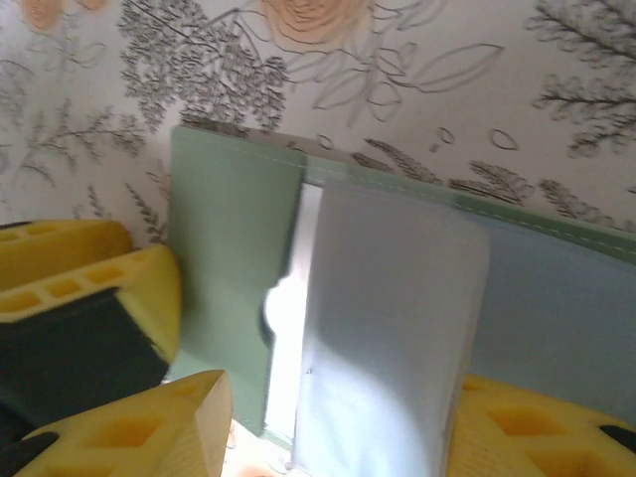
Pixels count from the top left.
**Question:** Straight-line distance, the point at (402, 126) to the holder at (224, 258)?
(A) 5cm
(B) 2cm
(C) 8cm
(D) 3cm
**Answer:** (C) 8cm

**Question:** I'd like to know the distance between the point at (324, 346) and the point at (424, 48).
(A) 4cm
(B) 8cm
**Answer:** (B) 8cm

**Question:** From the point at (340, 301), how far is the point at (322, 38)?
(A) 11cm
(B) 7cm
(C) 15cm
**Answer:** (B) 7cm

